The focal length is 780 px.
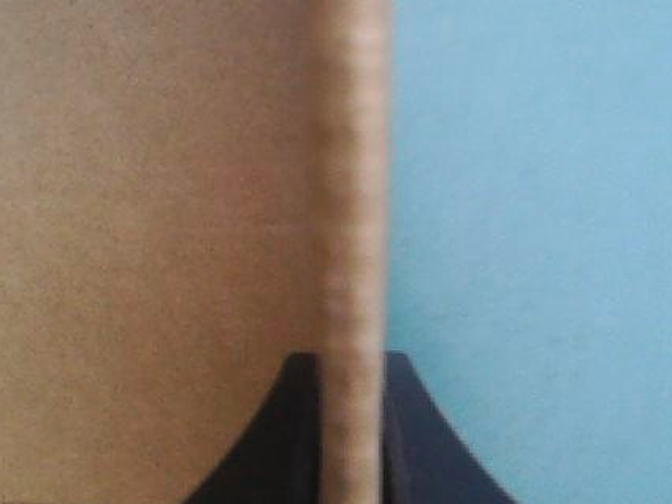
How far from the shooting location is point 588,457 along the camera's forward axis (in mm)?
313

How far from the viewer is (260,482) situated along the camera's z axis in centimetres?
8.4

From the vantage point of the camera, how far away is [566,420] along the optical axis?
0.313 m

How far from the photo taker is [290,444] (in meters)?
0.092

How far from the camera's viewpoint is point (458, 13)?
0.319m

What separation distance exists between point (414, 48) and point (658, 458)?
18.9cm

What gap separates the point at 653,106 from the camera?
1.038 feet

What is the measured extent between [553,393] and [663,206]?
0.087m

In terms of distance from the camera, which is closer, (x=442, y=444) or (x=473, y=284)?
(x=442, y=444)

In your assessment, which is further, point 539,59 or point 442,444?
point 539,59

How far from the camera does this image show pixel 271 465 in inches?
3.45

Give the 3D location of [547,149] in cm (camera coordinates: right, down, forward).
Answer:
(8.6, -4.2, 31.7)

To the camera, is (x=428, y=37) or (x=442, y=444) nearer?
(x=442, y=444)

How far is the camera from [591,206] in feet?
1.036

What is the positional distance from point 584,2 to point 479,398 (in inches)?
6.57

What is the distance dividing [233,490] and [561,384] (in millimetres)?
254

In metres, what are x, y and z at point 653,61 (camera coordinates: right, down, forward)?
(0.130, -0.078, 0.317)

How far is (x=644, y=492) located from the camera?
0.312 m

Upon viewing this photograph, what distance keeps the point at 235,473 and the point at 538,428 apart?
24.9 cm

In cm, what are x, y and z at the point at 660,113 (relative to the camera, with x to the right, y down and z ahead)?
(13.2, -5.6, 31.6)

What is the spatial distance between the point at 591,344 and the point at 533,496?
63 millimetres
